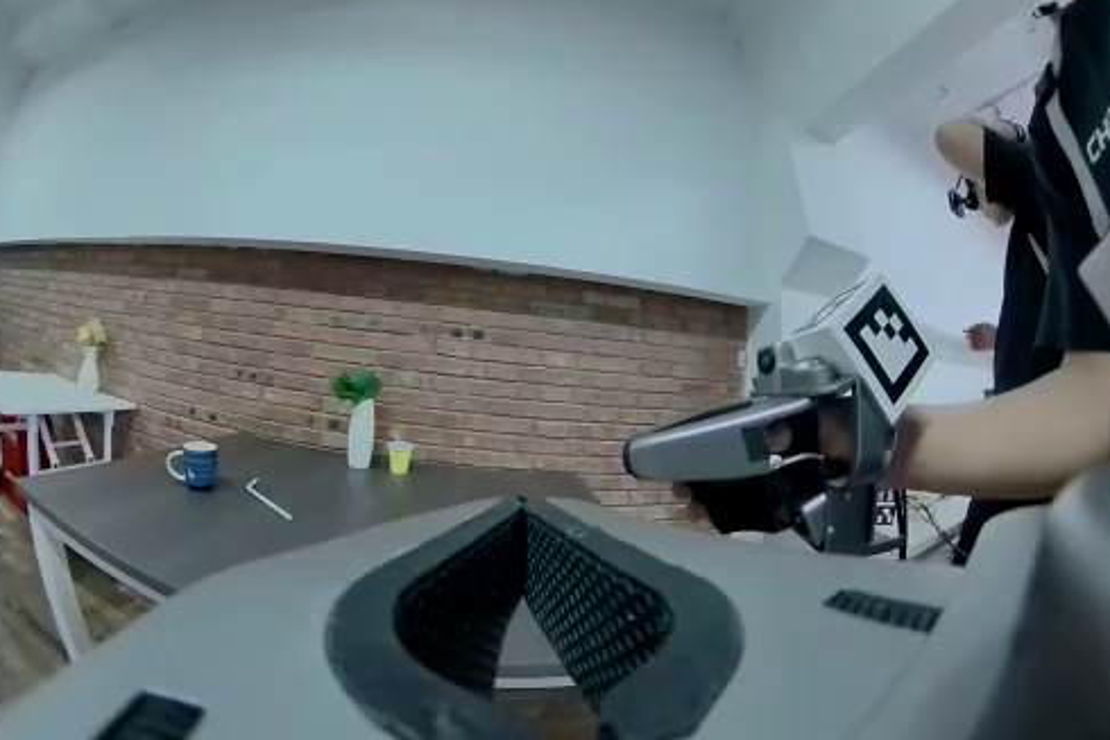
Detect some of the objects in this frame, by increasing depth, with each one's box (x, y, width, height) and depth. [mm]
1. green plant: [333, 371, 50, 36]; 939 mm
2. white vase: [347, 401, 27, 67]; 941 mm
3. yellow cup: [387, 441, 28, 34]; 950 mm

